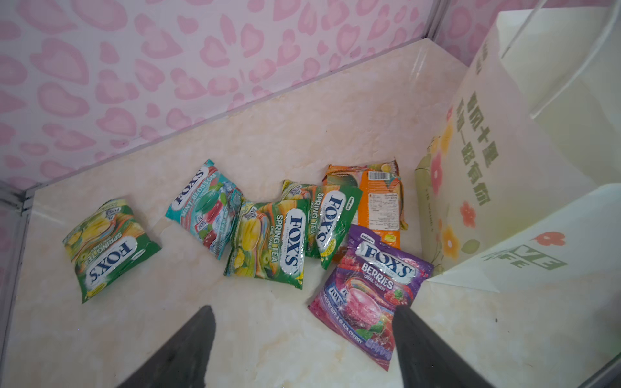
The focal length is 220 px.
* **the snacks at column 272, row 242 distance (gripper tips) (cm):** 26.6
* **lateral gap to the bag at column 504, row 201 (cm; count right as positive):** 18.2
* **gripper advance to level with the bag at column 504, row 201 (cm):** 10.6
